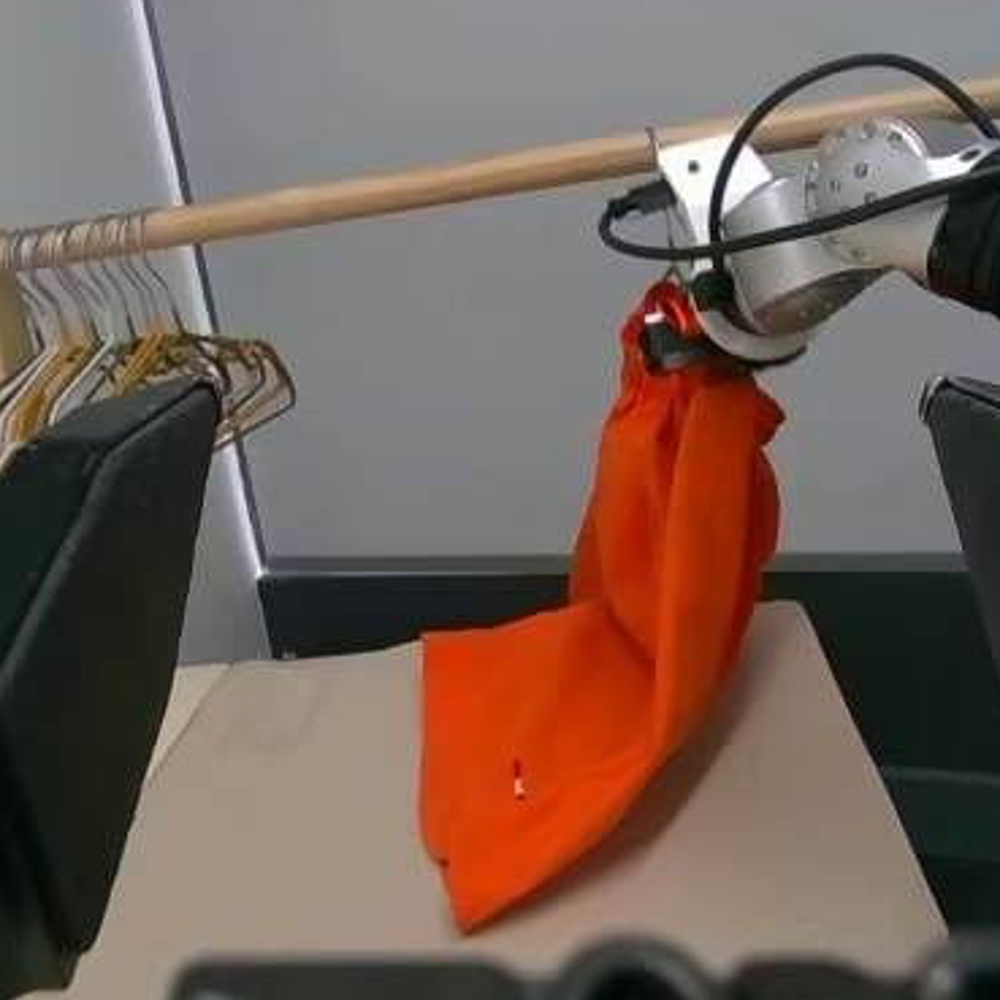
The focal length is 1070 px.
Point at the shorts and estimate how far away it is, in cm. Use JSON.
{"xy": [621, 657], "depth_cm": 64.8}
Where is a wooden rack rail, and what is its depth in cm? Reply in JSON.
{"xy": [418, 196], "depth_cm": 70.2}
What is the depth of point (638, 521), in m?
0.60
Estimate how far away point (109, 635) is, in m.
0.07
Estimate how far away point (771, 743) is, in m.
0.56
